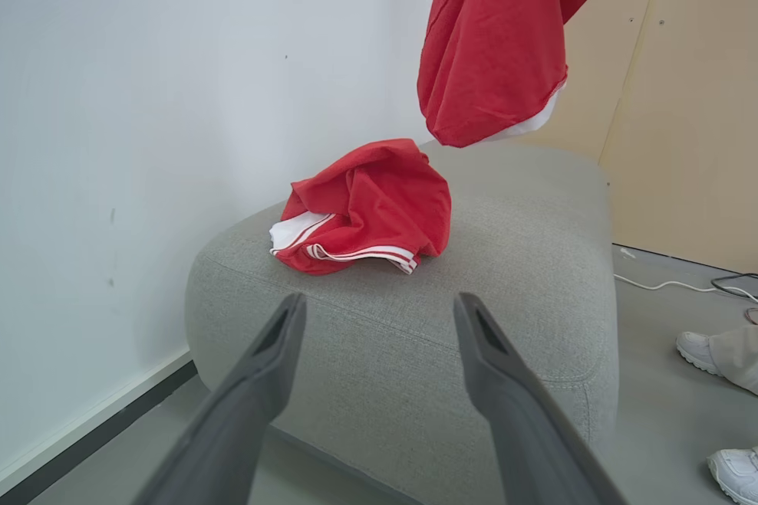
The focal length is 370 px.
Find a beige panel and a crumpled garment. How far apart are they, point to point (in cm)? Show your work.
Beige panel: at (713, 114), depth ≈ 115.2 cm
Crumpled garment: at (368, 208), depth ≈ 41.9 cm
Gap across the image ≈ 121.4 cm
Depth gap = 115.2 − 41.9 = 73.3 cm
Total distance = √(gap across the image² + depth gap²) = √(121.4² + 73.3²) = 141.8 cm
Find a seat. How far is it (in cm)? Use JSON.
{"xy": [407, 345], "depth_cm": 38.3}
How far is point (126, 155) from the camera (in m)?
0.488
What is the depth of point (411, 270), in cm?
41.7
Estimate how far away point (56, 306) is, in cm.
46.2
